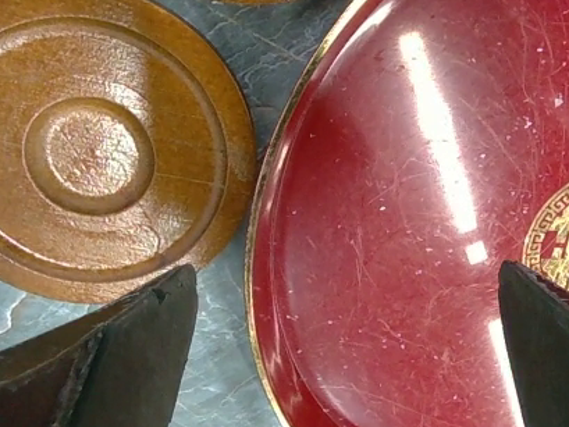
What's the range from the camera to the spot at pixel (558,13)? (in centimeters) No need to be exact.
About 19cm.
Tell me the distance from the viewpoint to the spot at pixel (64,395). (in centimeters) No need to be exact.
About 9cm.
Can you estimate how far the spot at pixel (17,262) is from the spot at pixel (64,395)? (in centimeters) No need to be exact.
About 13cm.
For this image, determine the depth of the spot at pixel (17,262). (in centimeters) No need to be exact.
About 20cm.
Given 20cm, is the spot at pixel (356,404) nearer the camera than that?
No.
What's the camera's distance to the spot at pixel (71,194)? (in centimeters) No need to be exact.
About 19cm.
